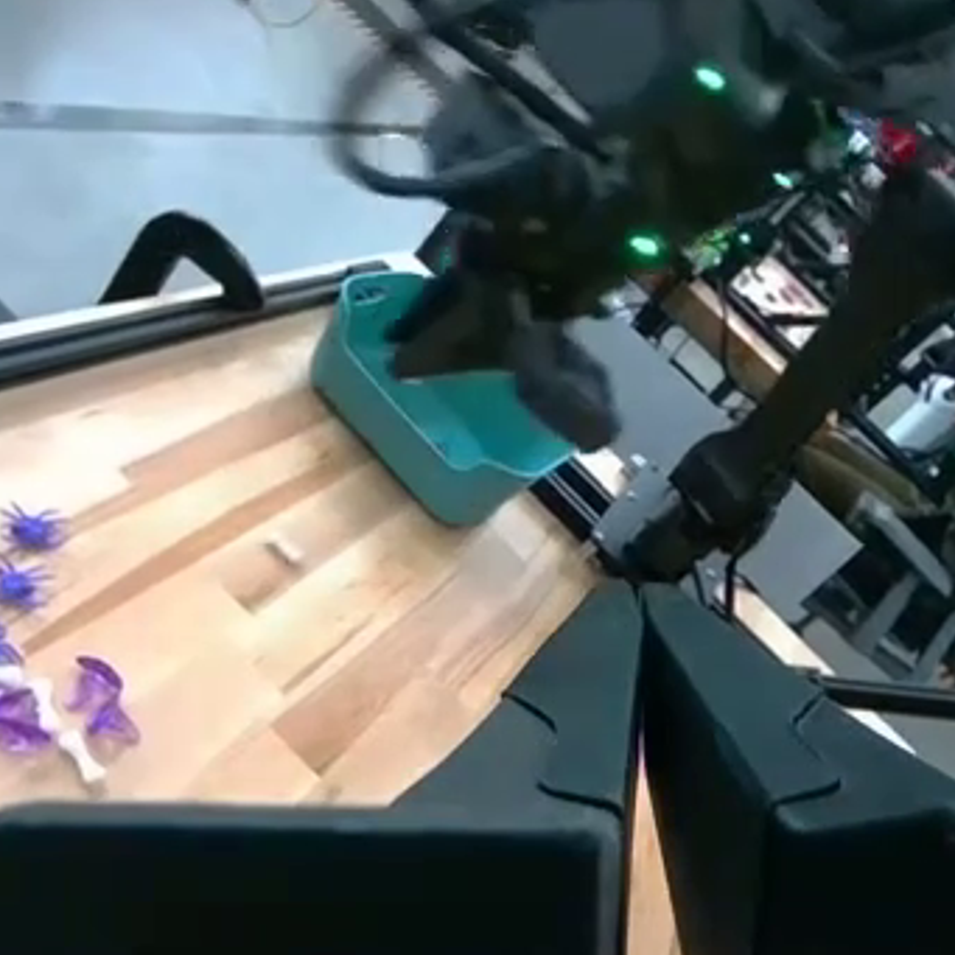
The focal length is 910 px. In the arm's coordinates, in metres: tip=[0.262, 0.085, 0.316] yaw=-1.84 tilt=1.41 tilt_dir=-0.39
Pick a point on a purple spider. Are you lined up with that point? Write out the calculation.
Purple spider: pixel (32, 530)
Spot straight below the gripper: below the picture
Error right in the picture ~ -0.105 m
Error up in the picture ~ 0.284 m
Picture right, in the arm's axes = (cos(yaw), sin(yaw)) = (cos(-1.84), sin(-1.84)) = (-0.266, -0.964)
Picture up, in the arm's axes = (-sin(yaw), cos(yaw)) = (0.964, -0.266)
Move = error right * picture right + error up * picture up = -0.105 * (-0.266, -0.964) + 0.284 * (0.964, -0.266) = (0.302, 0.026) m
Target = tip + move = (0.262, 0.085) + (0.302, 0.026) = (0.564, 0.111) m
Distance to move = sqrt(0.302**2 + 0.026**2) = 0.303 m
Lined up (within 0.02 m)? 0.303 >= 0.02, so no
